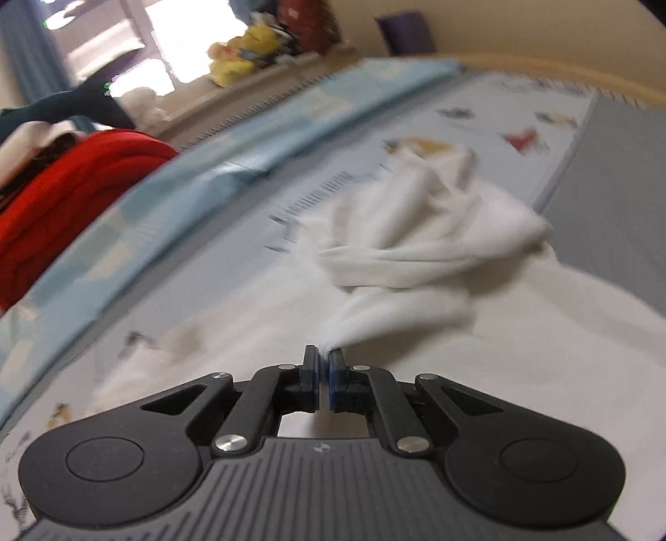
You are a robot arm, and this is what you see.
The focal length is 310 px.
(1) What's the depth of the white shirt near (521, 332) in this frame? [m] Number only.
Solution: 0.168
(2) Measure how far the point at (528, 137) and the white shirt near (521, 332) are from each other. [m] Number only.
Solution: 0.323
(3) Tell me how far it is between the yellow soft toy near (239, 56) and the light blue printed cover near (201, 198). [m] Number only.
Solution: 0.996
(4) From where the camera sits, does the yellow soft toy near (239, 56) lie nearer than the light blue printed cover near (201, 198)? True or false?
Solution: false
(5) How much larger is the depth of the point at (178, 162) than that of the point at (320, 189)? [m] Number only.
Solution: 0.163
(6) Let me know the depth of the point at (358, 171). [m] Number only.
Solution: 0.396
